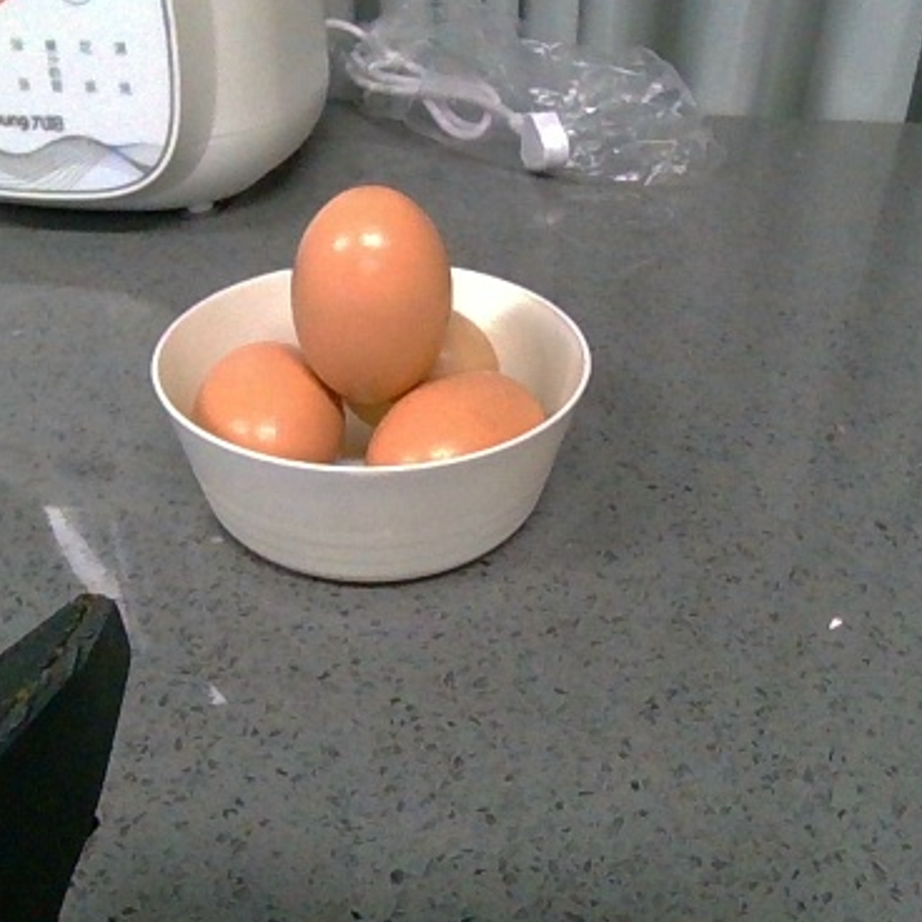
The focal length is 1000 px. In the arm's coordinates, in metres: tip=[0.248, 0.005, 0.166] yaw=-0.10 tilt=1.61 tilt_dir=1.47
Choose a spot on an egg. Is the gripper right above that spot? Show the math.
Egg: pixel (374, 291)
Spot straight below the gripper: below the picture
Error right in the picture ≈ -0.023 m
Error up in the picture ≈ 0.159 m
Picture right, in the arm's axes = (cos(yaw), sin(yaw)) = (cos(-0.10), sin(-0.10)) = (0.995, -0.100)
Picture up, in the arm's axes = (-sin(yaw), cos(yaw)) = (0.100, 0.995)
Move = error right · picture right + error up · picture up = -0.023 · (0.995, -0.100) + 0.159 · (0.100, 0.995) = (-0.007, 0.161) m
Goal = tip + move = (0.248, 0.005) + (-0.007, 0.161) = (0.241, 0.166) m
Distance to move = √((-0.007)² + 0.161²) = 0.161 m
Lined up (within 0.02 m)? 0.161 ≥ 0.02, so no
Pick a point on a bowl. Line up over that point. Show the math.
Bowl: pixel (369, 522)
Spot straight below the gripper: below the picture
Error right in the picture ≈ -0.024 m
Error up in the picture ≈ 0.121 m
Picture right, in the arm's axes = (cos(yaw), sin(yaw)) = (cos(-0.10), sin(-0.10)) = (0.995, -0.100)
Picture up, in the arm's axes = (-sin(yaw), cos(yaw)) = (0.100, 0.995)
Move = error right · picture right + error up · picture up = -0.024 · (0.995, -0.100) + 0.121 · (0.100, 0.995) = (-0.012, 0.123) m
Goal = tip + move = (0.248, 0.005) + (-0.012, 0.123) = (0.236, 0.128) m
Distance to move = √((-0.012)² + 0.123²) = 0.124 m
Lined up to begin with (within 0.02 m)? 0.124 ≥ 0.02, so no
